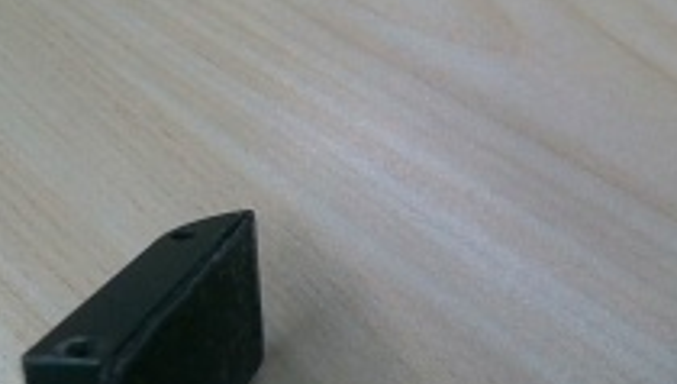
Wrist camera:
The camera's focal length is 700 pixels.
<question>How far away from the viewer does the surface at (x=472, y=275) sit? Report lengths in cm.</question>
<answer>11.0 cm.</answer>
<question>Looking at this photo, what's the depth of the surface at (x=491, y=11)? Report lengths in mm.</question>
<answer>135 mm.</answer>
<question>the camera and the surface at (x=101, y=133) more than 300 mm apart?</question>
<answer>No.</answer>
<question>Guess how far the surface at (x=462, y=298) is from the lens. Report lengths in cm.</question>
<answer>10.8 cm.</answer>
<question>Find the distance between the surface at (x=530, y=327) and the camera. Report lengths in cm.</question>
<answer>10.4 cm.</answer>
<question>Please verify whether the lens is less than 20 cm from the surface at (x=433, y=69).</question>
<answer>Yes.</answer>
